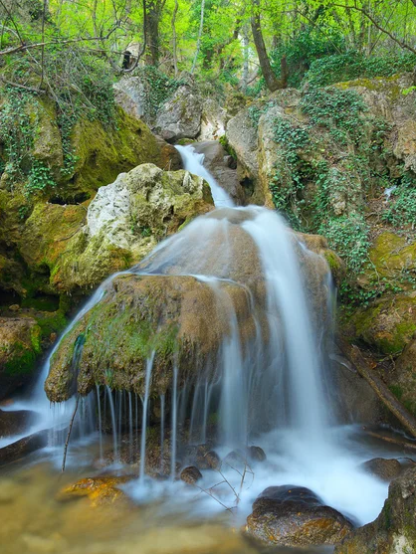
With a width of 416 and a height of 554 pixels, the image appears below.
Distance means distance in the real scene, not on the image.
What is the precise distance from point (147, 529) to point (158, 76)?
673 inches

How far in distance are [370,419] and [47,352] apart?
191 inches

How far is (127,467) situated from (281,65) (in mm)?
14525

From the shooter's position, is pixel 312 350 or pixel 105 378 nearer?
pixel 105 378

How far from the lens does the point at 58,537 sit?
121 inches

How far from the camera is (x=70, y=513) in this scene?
11.0 feet

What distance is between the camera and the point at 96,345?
153 inches

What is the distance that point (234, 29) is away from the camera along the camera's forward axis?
21.0 m

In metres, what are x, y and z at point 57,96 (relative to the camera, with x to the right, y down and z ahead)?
(-3.25, -3.88, 7.90)

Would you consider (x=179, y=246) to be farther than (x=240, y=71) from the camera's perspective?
No

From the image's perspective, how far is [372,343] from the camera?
228 inches

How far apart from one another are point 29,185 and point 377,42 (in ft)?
45.6

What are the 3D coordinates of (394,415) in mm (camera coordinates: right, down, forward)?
(2424, 1797, 4785)

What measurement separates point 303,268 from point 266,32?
13255 mm

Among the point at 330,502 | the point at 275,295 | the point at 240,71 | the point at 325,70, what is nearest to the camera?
the point at 330,502

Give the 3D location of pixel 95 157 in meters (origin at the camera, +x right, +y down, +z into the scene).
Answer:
(-2.54, -2.69, 8.26)

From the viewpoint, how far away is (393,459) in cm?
414

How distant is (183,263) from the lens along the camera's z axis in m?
5.30

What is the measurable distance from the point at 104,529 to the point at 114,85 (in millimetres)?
16978

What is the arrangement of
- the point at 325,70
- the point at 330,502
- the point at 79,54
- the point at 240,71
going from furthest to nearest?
the point at 240,71 → the point at 325,70 → the point at 79,54 → the point at 330,502

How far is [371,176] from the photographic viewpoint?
8.05 metres

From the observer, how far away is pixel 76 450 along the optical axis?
14.9 ft
